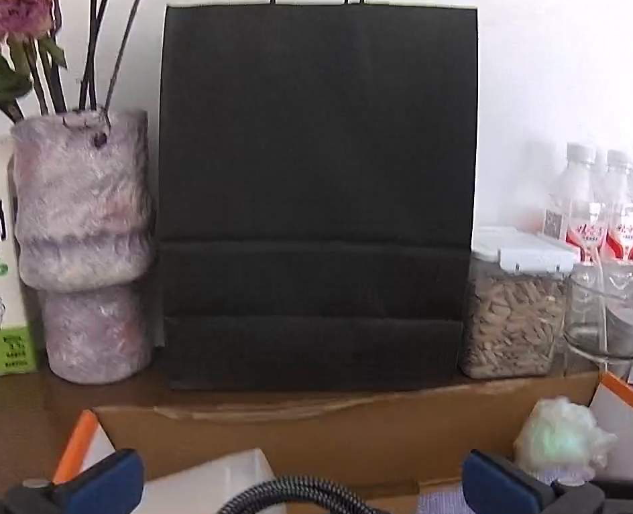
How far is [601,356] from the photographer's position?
1.257 feet

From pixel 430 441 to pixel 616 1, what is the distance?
557mm

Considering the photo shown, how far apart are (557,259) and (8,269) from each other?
1.658ft

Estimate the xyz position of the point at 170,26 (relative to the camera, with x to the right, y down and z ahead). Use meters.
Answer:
(-0.116, -0.193, 0.369)

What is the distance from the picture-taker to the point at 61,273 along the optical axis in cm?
37.8

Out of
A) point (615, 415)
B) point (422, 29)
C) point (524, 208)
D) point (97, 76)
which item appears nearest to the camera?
point (615, 415)

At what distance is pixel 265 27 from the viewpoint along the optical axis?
375 millimetres

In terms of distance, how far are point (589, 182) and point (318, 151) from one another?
0.303 meters

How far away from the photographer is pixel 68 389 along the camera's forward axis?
40.8 cm

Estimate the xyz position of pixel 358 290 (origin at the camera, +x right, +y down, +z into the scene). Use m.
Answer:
(0.034, 0.027, 0.412)

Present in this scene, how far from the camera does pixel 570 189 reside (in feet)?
1.577

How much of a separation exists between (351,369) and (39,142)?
32.6 cm

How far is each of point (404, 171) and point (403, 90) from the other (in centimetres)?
6.5

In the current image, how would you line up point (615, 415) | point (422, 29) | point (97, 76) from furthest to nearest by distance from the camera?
point (97, 76)
point (422, 29)
point (615, 415)

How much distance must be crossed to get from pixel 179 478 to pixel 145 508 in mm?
23

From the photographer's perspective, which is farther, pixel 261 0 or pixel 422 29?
pixel 261 0

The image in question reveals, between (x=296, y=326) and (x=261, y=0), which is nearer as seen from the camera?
(x=296, y=326)

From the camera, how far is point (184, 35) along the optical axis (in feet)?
1.216

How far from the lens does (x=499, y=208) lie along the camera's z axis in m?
0.525

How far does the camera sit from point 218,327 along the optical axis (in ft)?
1.351

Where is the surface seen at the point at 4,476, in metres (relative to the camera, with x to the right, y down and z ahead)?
(-0.221, 0.147, 0.277)

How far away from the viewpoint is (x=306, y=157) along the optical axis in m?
0.392

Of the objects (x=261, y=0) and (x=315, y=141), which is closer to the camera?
(x=315, y=141)
